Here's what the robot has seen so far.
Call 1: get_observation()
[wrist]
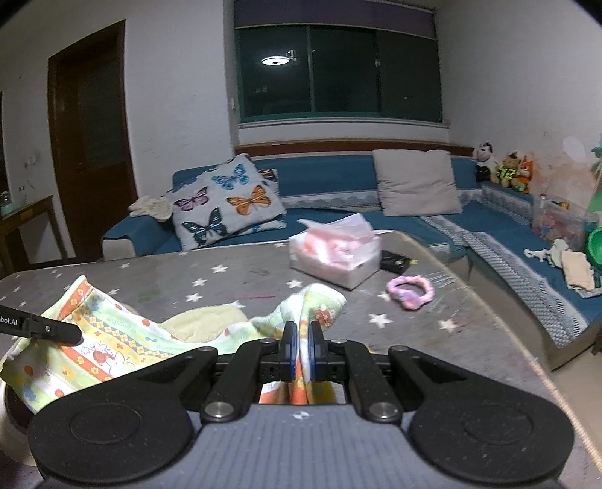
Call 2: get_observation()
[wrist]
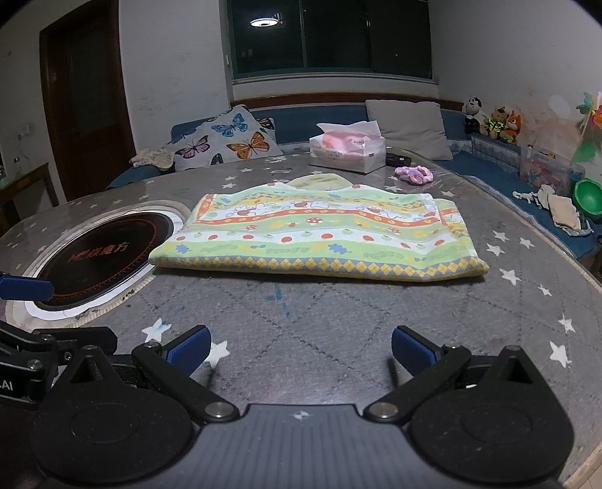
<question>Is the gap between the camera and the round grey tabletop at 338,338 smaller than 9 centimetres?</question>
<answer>No.</answer>
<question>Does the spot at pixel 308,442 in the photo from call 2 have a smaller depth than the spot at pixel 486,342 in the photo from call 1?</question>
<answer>Yes.</answer>
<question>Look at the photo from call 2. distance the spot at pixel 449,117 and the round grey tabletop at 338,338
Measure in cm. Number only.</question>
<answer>222.7</answer>
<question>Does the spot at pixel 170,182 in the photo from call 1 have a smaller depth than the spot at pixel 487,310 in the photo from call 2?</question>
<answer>No.</answer>
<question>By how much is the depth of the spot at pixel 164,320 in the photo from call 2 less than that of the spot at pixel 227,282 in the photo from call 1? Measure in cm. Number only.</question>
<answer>23.1</answer>
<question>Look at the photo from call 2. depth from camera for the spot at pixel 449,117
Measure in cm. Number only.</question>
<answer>172.9</answer>
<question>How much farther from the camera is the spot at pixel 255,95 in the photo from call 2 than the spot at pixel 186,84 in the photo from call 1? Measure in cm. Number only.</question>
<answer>54.0</answer>
